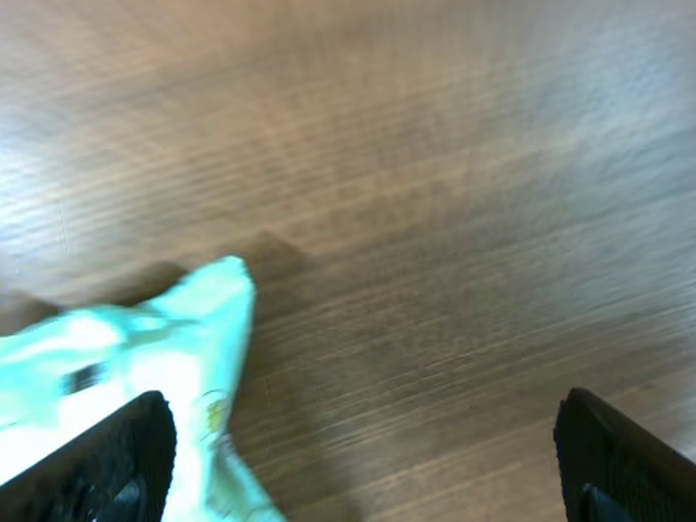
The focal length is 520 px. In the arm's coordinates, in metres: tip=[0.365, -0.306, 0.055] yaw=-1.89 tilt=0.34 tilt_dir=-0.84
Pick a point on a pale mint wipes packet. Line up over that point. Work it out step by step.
Pale mint wipes packet: at (2, 395)
Spot straight below the gripper: (328, 313)
Gap right in the picture ≈ -0.083 m
Gap up in the picture ≈ -0.013 m
Picture right, in the arm's axes = (cos(yaw), sin(yaw)) = (cos(-1.89), sin(-1.89)) = (-0.314, -0.949)
Picture up, in the arm's axes = (-sin(yaw), cos(yaw)) = (0.949, -0.314)
Move = gap right * picture right + gap up * picture up = -0.083 * (-0.314, -0.949) + (-0.013) * (0.949, -0.314) = (0.014, 0.083) m
Target = tip + move = (0.365, -0.306) + (0.014, 0.083) = (0.379, -0.223) m
Distance to move = sqrt(0.014^2 + 0.083^2) = 0.084 m
Lined up before the move (within 0.02 m)? 0.084 >= 0.02, so no
